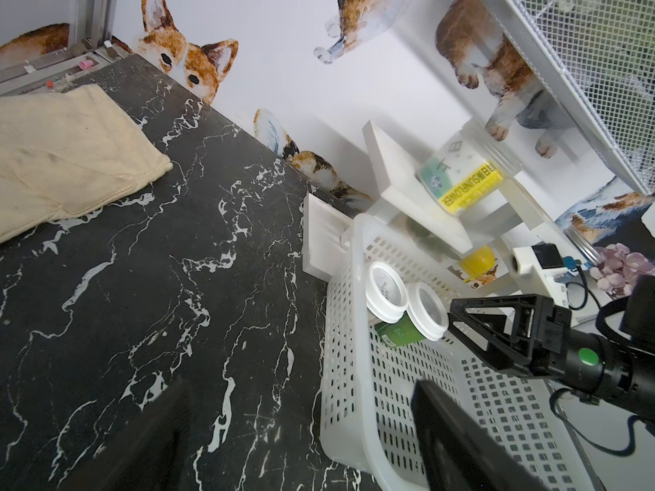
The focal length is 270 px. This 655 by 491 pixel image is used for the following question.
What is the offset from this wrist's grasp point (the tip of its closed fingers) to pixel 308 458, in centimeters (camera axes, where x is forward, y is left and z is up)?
(15.4, 1.0, -13.1)

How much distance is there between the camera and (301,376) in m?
0.289

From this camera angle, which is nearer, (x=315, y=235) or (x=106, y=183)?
(x=106, y=183)

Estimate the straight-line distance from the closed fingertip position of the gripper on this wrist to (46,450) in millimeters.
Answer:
179

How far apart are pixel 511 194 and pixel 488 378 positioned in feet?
0.906

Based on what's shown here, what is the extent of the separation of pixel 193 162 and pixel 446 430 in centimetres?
37.7

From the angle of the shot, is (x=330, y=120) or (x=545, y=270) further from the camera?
(x=330, y=120)

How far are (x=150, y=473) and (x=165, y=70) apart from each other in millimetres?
539

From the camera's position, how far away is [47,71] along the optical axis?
12.10 inches

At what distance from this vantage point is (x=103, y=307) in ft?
0.671

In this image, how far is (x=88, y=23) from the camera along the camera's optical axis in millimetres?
367

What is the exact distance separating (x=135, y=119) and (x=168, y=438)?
378 millimetres

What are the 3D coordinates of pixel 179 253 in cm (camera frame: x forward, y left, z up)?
(27.1, 15.3, -0.8)

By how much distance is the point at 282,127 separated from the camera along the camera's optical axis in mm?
494

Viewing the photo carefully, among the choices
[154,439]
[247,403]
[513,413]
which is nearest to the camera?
[154,439]

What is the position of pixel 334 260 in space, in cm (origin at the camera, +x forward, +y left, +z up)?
(41.4, -0.9, -2.1)

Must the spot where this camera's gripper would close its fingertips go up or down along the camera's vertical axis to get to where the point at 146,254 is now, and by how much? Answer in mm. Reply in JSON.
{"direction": "up", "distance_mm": 40}

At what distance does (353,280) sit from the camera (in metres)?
0.277

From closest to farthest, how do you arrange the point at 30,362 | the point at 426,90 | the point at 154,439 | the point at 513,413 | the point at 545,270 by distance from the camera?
the point at 154,439 → the point at 30,362 → the point at 545,270 → the point at 513,413 → the point at 426,90

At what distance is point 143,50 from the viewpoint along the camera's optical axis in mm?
415

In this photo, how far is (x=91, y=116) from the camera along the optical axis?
0.912 feet

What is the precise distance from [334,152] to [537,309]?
1.236 feet

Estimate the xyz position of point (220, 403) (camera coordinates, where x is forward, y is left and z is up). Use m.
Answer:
(0.226, 0.090, -0.124)

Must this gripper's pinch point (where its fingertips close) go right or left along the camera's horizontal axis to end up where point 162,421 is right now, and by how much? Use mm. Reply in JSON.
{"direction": "left", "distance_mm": 38}

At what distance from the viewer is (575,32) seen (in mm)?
306

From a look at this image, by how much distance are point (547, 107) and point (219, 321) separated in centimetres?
57.7

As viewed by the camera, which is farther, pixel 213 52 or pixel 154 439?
pixel 213 52
